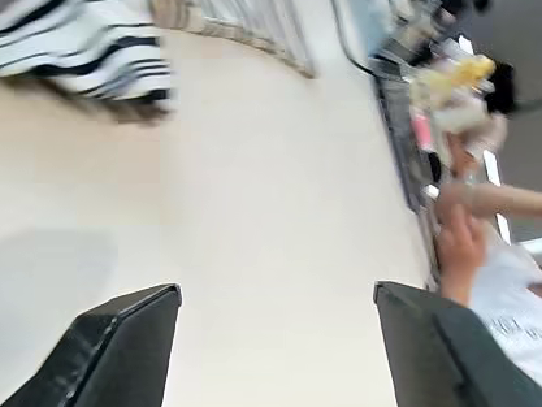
- Distance from camera: which is greater, the spot at [503, 372] or the spot at [361, 63]?
- the spot at [361, 63]
- What depth would a depth sensor at the camera report for the spot at [96, 122]? [mm]
- approximately 181 mm
- Judge whether the spot at [77, 95] lies more than 430 mm away from the camera.
- no
- what is distance of the spot at [100, 264] to the camera
[mm]
- approximately 159 mm
